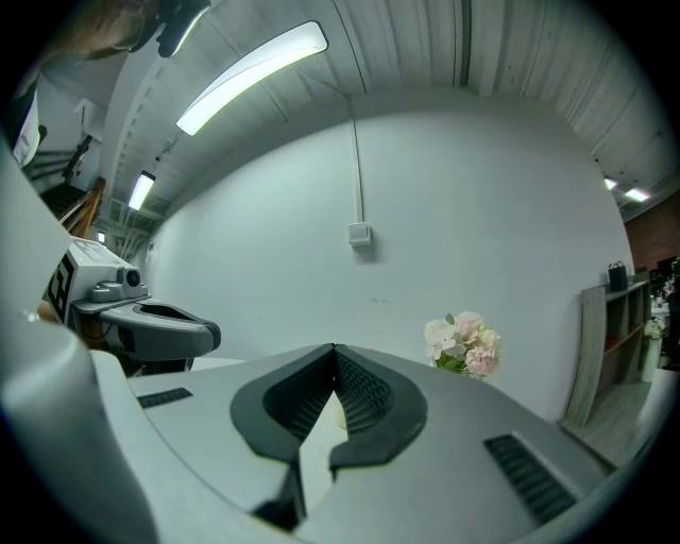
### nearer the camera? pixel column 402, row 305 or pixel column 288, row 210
Pixel column 402, row 305.

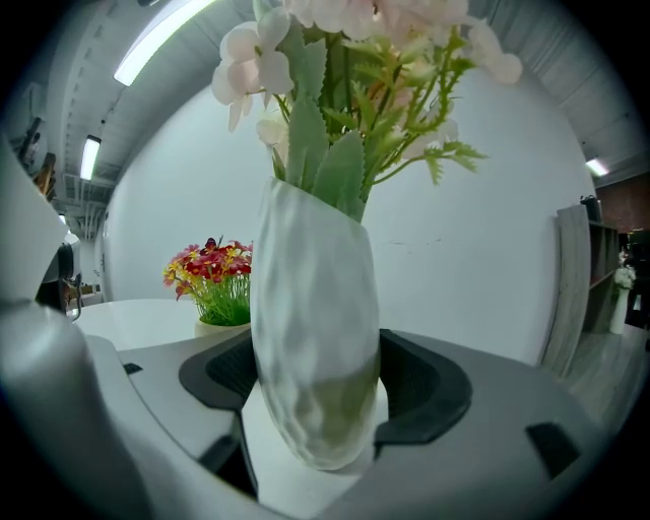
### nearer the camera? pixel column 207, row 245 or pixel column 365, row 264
Pixel column 365, row 264.

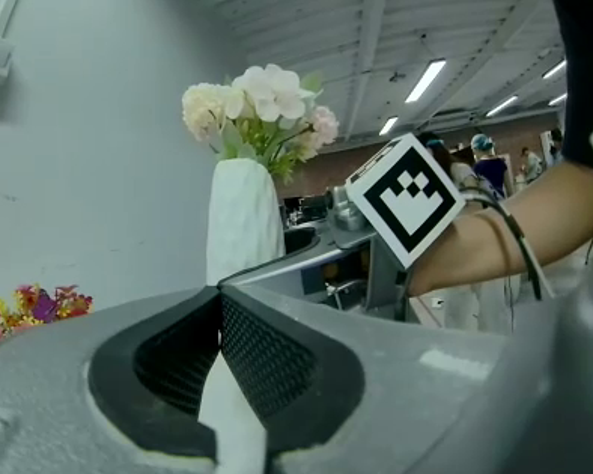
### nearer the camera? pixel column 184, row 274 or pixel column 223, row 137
Pixel column 223, row 137.

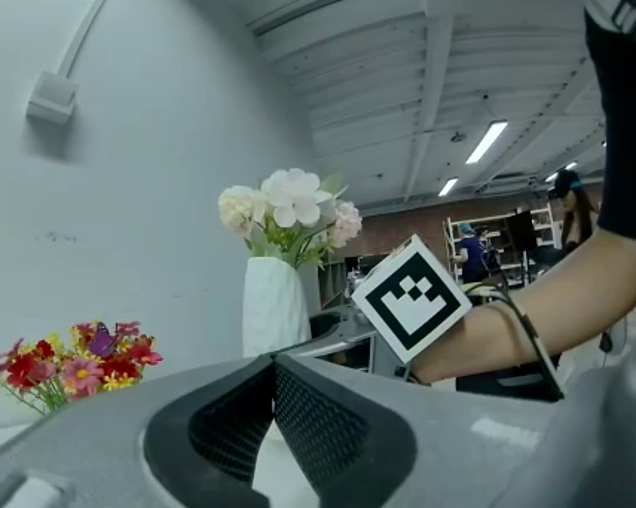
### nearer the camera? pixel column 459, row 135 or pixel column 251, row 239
Pixel column 251, row 239.

